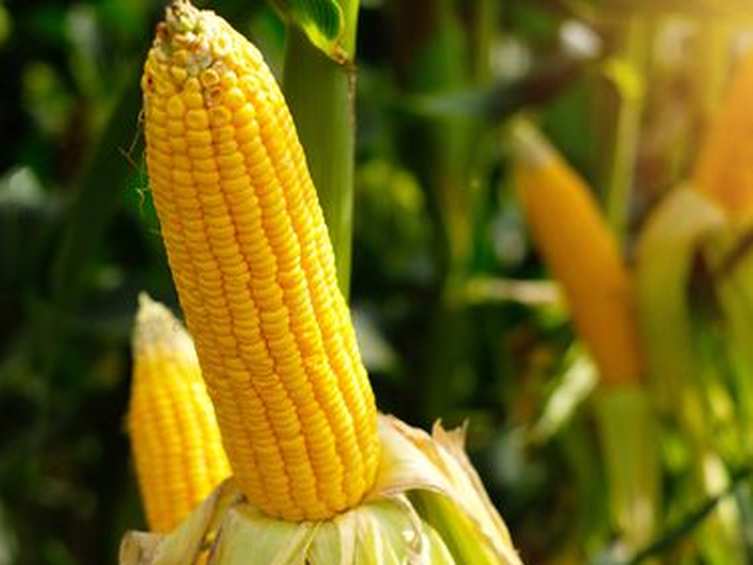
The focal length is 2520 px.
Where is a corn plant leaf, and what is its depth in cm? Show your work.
Location: (671, 295)
Opposite edges: (667, 411), (679, 187)
Apparent span = √((679 - 667)² + (411 - 187)²) = 224 px
Actual span ≈ 12.9 cm
Distance from the camera = focal length × actual span / apparent span = 2520 × 12.9 / 224 = 145.1 cm
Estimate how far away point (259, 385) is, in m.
0.96
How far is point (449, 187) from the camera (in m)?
1.55
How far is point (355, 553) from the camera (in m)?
1.00
